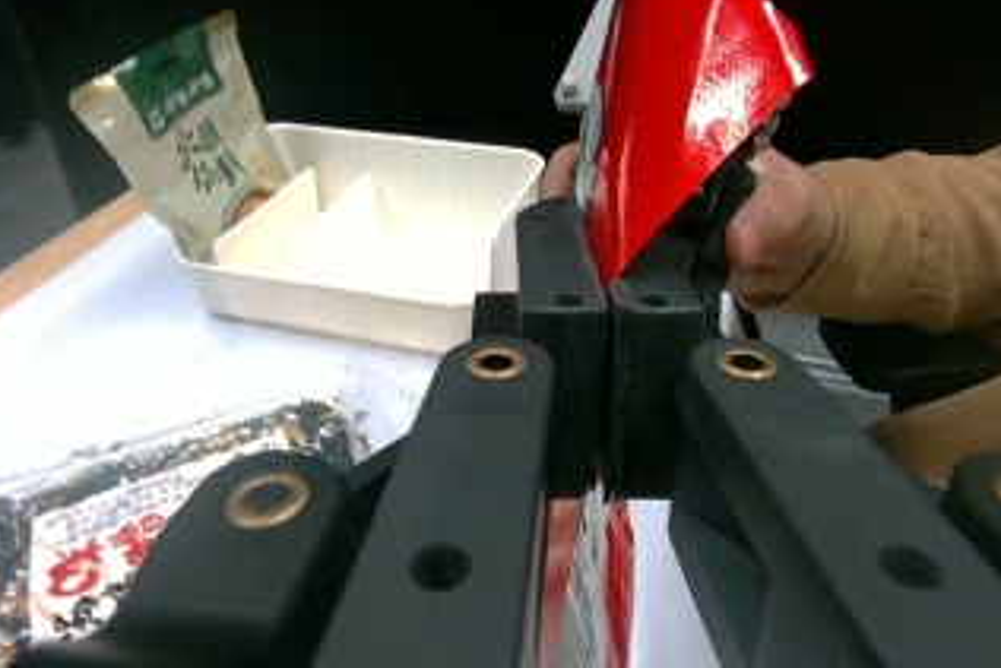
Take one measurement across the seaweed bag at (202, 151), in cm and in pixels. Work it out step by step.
Physical size ≈ 11.8 cm
Endpoints: (147, 52), (238, 215)
Apparent size = √((238 - 147)² + (215 - 52)²) = 187 px
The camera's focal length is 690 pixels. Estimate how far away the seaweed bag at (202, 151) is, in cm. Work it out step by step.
Depth = focal length · physical size / apparent size = 690 · 11.8 / 187 = 43.5 cm
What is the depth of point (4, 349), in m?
0.45
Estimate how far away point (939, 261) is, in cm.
35.9
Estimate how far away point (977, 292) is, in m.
0.37
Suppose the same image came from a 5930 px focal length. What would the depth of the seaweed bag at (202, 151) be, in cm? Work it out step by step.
Depth = focal length · physical size / apparent size = 5930 · 11.8 / 187 = 374.2 cm
